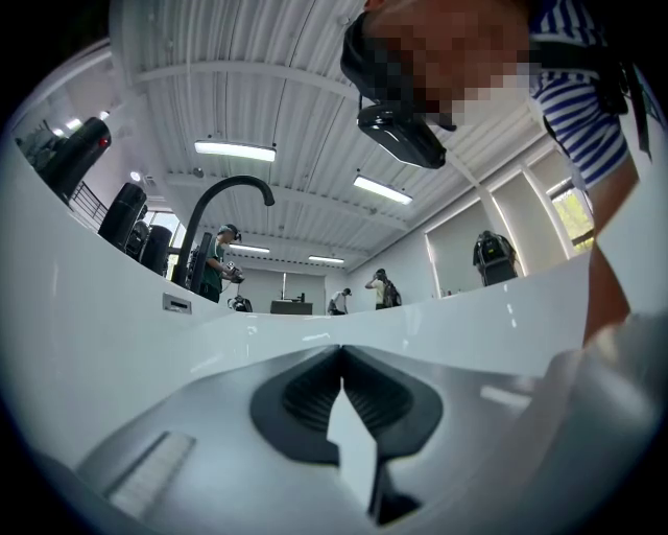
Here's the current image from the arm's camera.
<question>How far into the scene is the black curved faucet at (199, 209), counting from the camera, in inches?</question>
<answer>11.6 in.</answer>
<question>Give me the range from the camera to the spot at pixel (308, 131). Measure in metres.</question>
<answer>1.823 m.</answer>
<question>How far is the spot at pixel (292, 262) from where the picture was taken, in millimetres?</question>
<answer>5384 mm.</answer>
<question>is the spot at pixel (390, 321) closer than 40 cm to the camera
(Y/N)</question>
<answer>N.</answer>
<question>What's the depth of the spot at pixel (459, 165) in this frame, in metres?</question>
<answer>2.018 m.</answer>
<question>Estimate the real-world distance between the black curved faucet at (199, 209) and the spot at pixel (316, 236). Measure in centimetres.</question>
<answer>433.0 cm.</answer>
